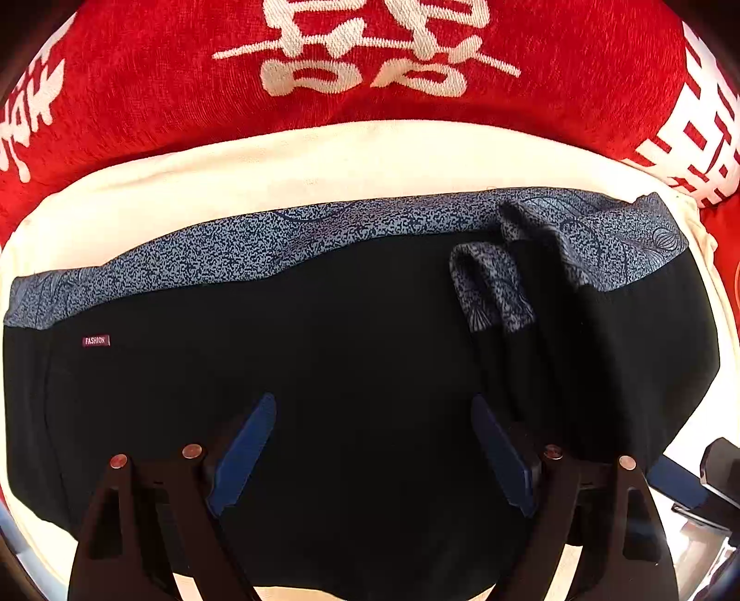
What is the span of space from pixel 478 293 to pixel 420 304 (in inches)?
1.13

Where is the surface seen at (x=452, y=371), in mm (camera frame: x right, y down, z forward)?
(37, 27, 126)

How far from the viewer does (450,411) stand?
120 mm

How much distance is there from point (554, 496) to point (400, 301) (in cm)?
10.8

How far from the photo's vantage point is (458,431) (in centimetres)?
11.7

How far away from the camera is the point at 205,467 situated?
63 mm

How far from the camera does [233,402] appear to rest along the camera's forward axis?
122mm

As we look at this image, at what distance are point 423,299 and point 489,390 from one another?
0.054 m

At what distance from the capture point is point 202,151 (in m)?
0.148

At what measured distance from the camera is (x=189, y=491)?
0.170 ft

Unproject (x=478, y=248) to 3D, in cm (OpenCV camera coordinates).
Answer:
(5.0, -3.0, 12.5)

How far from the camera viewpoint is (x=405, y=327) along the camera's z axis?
13.4 centimetres

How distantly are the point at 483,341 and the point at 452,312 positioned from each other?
0.021 meters

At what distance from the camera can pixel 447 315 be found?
0.444ft

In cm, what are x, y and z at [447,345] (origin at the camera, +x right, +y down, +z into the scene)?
(3.6, 1.5, 13.0)

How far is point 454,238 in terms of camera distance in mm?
152
